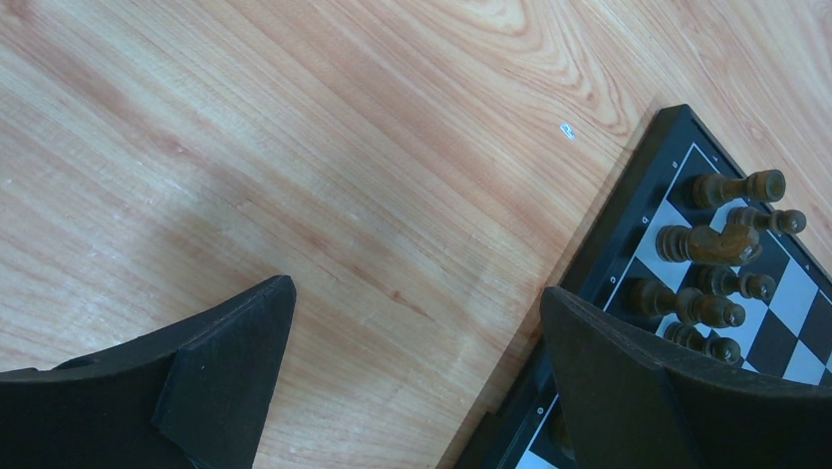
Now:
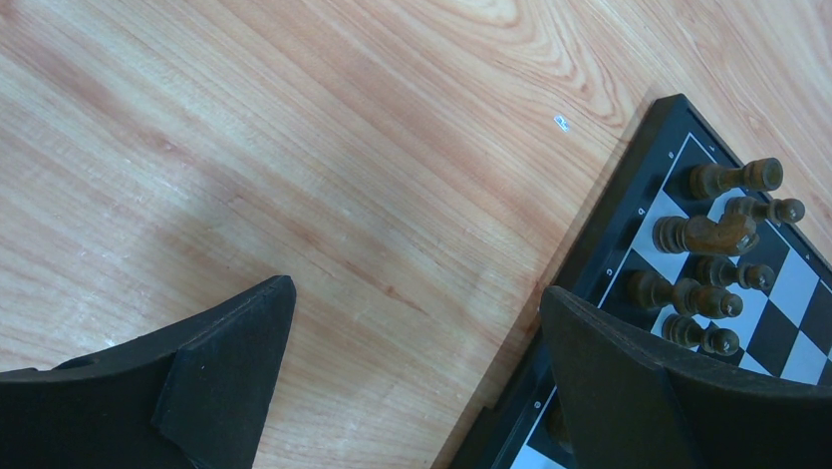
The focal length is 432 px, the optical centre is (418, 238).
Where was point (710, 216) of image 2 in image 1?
[713, 225]
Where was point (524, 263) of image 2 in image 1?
[528, 270]
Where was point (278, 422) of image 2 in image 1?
[283, 425]
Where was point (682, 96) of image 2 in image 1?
[686, 106]
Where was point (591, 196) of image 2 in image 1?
[595, 203]
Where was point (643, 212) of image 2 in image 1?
[646, 220]
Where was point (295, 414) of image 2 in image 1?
[300, 417]
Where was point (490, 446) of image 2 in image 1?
[493, 451]
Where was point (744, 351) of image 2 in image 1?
[744, 360]
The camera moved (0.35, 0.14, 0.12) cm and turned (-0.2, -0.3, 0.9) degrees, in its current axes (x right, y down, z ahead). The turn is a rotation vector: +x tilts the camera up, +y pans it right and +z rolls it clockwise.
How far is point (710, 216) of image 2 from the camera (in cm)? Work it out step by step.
Same point in image 1: (713, 225)
Lens distortion: small
With the camera's turn undone = (713, 225) rotated by (0.2, 0.3, -0.9) degrees = (716, 219)
Parallax in x = 716 − 710 = 6 px, too small to triangulate
Estimated depth ≈ 20.6 cm
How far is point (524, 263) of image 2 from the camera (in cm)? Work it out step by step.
Same point in image 1: (528, 270)
Lens distortion: small
With the camera's turn undone = (528, 270) rotated by (0.2, 0.3, -0.9) degrees = (531, 267)
Parallax in x = 531 − 524 = 7 px, too small to triangulate
Estimated depth ≈ 18.8 cm
